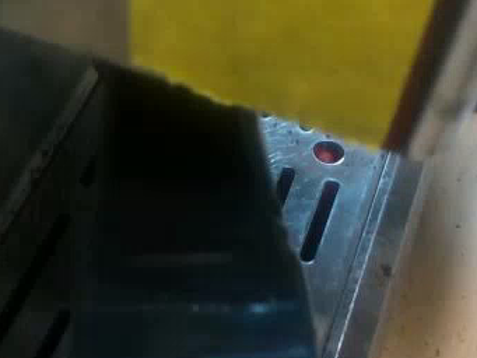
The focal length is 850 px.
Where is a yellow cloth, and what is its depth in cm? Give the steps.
Location: (290, 13)
Opposite edges: (132, 27), (423, 27)
Apparent size = 423 − 132 = 291 px
Physical size ≈ 2.6 cm
Depth = focal length × physical size ÷ apparent size = 850 × 2.6 ÷ 291 = 7.6 cm
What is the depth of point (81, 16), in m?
0.079
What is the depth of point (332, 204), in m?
0.292
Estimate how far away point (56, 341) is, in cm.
25.7
